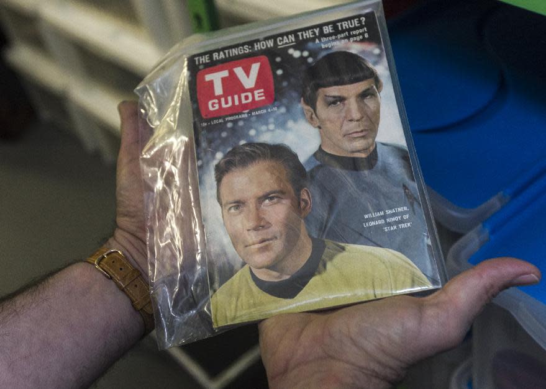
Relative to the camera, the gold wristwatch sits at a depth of 59.3 cm.
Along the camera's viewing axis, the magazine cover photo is 51.1 cm out.
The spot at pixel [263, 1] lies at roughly 72.0 cm from the camera.
